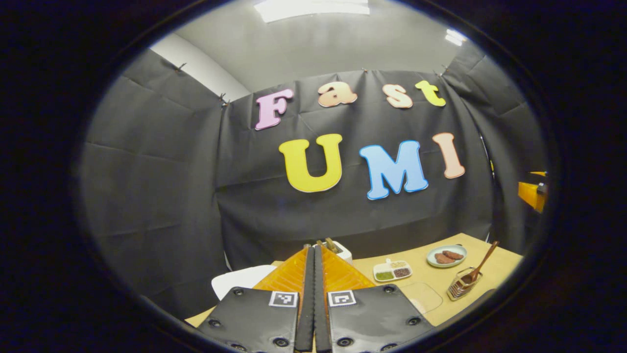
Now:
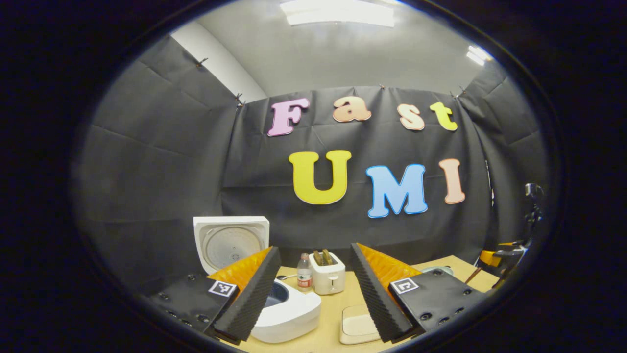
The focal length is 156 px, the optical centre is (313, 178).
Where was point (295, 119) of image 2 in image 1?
[281, 110]
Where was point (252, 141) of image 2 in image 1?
[240, 138]
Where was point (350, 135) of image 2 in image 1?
[339, 118]
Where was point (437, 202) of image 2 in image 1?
[437, 177]
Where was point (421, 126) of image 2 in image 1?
[409, 104]
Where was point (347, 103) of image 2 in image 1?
[331, 88]
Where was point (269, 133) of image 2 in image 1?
[257, 127]
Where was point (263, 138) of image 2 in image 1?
[251, 133]
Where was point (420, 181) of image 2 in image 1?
[416, 157]
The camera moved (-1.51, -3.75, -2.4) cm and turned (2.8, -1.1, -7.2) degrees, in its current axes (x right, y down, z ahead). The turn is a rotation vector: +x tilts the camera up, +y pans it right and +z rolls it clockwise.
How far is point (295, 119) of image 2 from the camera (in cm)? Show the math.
Match in image 1: (281, 110)
Lens distortion: too large to triangulate
Depth ≈ 102.5 cm
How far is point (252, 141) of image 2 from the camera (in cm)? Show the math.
Match in image 1: (240, 138)
Lens distortion: too large to triangulate
Depth ≈ 105.4 cm
